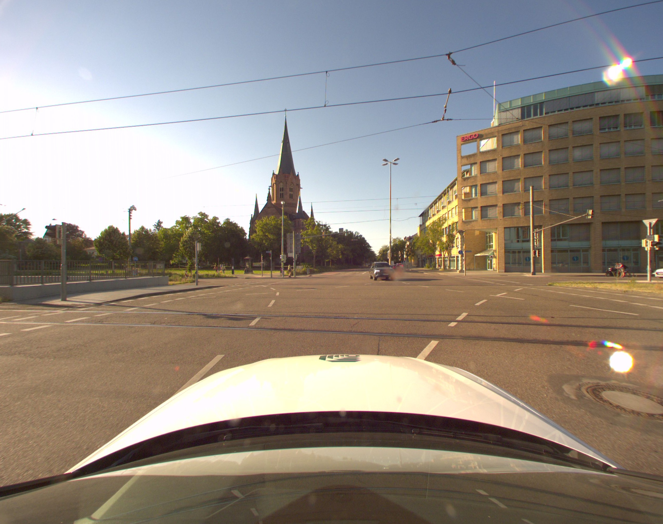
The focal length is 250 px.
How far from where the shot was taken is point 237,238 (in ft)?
245

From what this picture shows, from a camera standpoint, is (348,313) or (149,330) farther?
(348,313)

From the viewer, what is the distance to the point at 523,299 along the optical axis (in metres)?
9.51

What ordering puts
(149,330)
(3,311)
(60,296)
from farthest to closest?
(60,296)
(3,311)
(149,330)

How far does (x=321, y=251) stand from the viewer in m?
64.9

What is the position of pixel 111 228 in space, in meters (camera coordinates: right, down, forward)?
(-35.86, -5.09, 39.66)

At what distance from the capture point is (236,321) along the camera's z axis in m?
6.74

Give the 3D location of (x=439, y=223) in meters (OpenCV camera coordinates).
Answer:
(21.48, -7.52, 51.43)

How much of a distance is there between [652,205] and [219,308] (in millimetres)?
51677

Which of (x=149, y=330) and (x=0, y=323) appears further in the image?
(x=0, y=323)

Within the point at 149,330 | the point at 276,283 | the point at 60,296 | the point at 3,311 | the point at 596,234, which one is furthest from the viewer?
the point at 596,234

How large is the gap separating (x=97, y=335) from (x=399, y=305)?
816cm

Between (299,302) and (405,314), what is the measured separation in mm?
3979

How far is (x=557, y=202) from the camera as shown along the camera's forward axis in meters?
34.9

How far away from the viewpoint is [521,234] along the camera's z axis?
41313mm

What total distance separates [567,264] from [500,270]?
8178 mm

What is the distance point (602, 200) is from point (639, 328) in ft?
136

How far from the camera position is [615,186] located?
32876 mm

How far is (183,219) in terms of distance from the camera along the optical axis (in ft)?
242

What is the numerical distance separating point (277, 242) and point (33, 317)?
5729cm

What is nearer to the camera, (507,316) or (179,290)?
(507,316)

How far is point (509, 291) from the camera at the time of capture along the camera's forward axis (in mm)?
12339

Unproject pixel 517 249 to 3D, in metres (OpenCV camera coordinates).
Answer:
(27.26, -1.60, 37.24)
